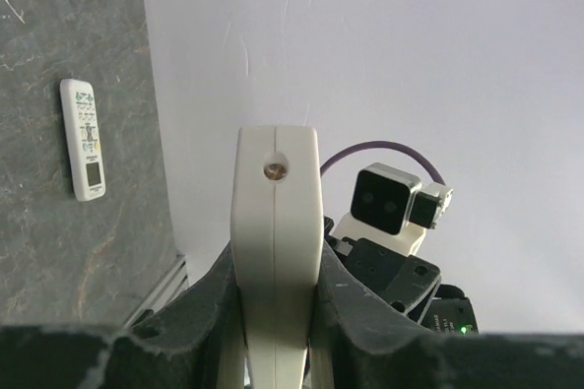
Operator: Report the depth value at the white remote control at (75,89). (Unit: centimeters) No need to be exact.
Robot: The white remote control at (75,89) lies at roughly 45 cm from the camera.
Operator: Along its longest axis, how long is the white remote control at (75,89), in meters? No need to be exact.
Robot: The maximum extent of the white remote control at (75,89) is roughly 0.13 m.
